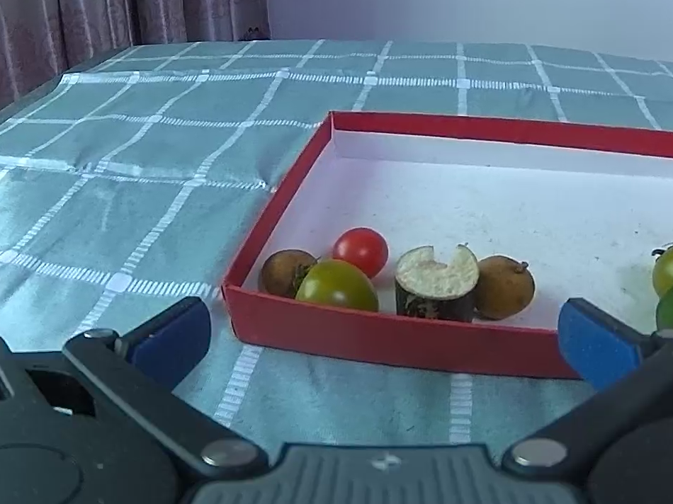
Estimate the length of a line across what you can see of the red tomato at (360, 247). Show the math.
Real span ≈ 2.5 cm
Edges: (339, 236), (385, 261)
Span in the image = √((385 - 339)² + (261 - 236)²) = 52 px
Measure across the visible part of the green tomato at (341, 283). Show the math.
Real span ≈ 2.9 cm
Edges: (304, 278), (374, 288)
Span in the image = √((374 - 304)² + (288 - 278)²) = 71 px
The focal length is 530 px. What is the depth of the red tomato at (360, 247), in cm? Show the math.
Depth = focal length × real span / span in the image = 530 × 2.5 / 52 = 25.5 cm
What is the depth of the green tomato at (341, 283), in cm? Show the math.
Depth = focal length × real span / span in the image = 530 × 2.9 / 71 = 21.6 cm
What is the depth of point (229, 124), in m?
0.435
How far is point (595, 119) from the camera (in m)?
0.445
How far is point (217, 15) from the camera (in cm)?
121.5
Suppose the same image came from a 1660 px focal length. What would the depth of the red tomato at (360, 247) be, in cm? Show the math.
Depth = focal length × real span / span in the image = 1660 × 2.5 / 52 = 79.8 cm
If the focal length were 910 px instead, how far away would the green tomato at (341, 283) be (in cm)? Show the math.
Depth = focal length × real span / span in the image = 910 × 2.9 / 71 = 37.2 cm
